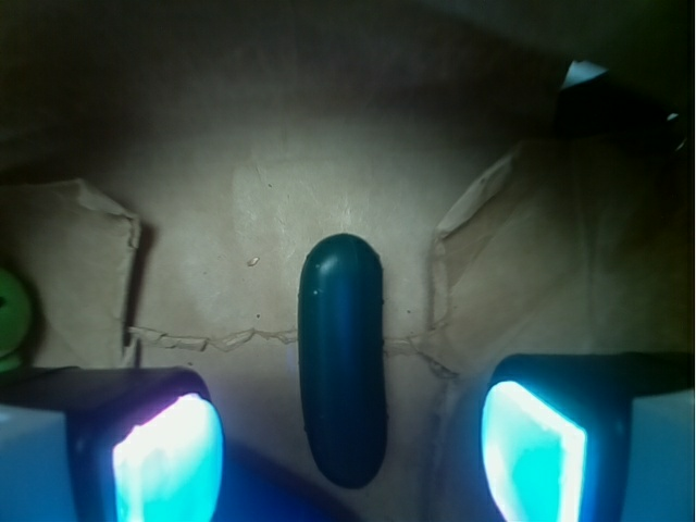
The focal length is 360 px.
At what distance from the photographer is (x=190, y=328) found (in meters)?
0.121

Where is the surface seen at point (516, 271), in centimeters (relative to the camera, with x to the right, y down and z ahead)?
(5.9, 0.2, 11.2)

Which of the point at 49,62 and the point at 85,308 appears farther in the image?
the point at 85,308

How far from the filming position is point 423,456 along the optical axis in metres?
0.113

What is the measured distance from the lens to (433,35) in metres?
0.100

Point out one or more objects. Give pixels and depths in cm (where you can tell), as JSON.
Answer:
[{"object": "plastic pickle", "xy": [342, 359], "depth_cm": 10.1}, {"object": "fruit", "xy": [9, 310]}]

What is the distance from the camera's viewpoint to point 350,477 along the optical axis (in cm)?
9.9

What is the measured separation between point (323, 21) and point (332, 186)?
4.8cm

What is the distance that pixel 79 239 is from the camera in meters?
0.121

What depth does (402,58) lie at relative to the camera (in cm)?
10.7

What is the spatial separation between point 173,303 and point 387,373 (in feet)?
0.248

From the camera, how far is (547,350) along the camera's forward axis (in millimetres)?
113

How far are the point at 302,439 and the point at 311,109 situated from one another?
109mm

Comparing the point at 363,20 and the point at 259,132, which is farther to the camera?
the point at 259,132

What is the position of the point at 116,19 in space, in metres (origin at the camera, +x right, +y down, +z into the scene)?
(-0.059, -0.068, 0.091)

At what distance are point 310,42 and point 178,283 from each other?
0.286 ft

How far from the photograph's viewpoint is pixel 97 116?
11.7 cm
